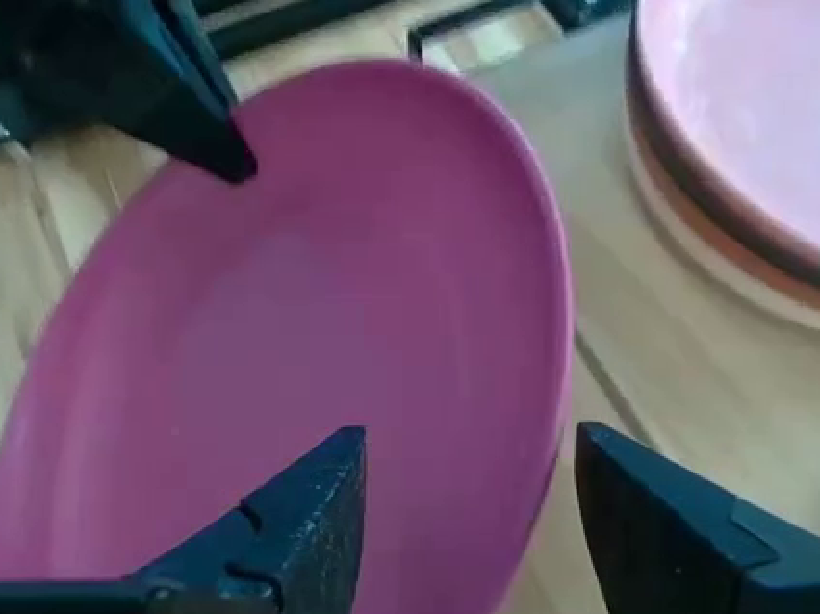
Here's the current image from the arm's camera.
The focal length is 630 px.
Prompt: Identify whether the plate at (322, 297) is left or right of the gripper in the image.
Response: left

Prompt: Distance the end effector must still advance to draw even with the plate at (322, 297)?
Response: 7.9 centimetres

